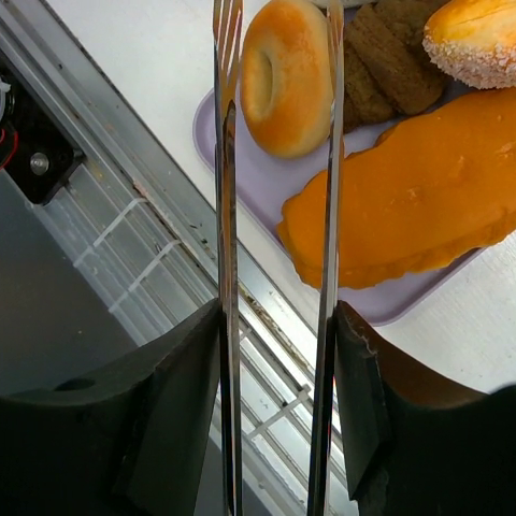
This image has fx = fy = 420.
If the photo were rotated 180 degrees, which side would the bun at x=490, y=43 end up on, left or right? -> left
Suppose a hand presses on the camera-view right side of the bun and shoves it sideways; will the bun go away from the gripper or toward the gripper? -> toward the gripper
